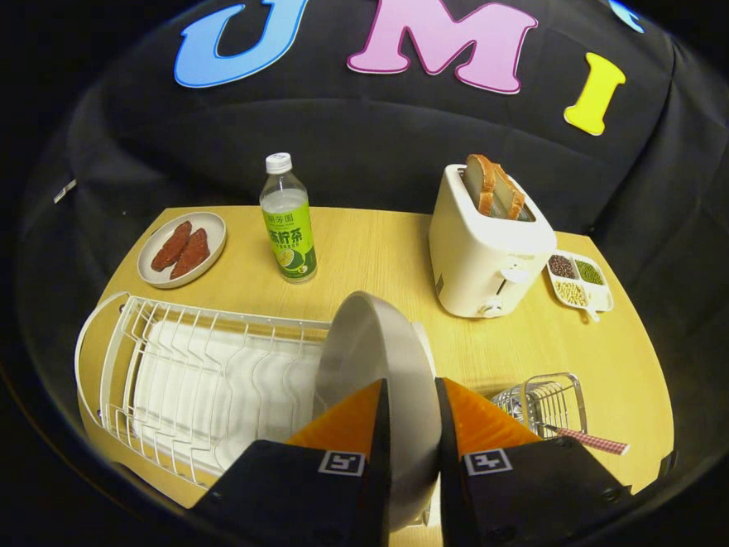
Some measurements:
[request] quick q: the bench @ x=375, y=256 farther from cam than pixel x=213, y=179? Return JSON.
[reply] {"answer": false}
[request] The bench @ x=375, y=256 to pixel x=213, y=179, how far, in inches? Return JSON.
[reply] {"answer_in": 17.3}
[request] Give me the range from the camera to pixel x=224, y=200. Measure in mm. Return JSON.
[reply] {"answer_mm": 572}
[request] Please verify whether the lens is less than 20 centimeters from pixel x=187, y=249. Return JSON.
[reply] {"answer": false}
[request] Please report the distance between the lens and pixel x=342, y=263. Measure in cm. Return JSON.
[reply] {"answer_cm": 42.2}
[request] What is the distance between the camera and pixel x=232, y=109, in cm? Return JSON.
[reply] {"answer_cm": 39.1}
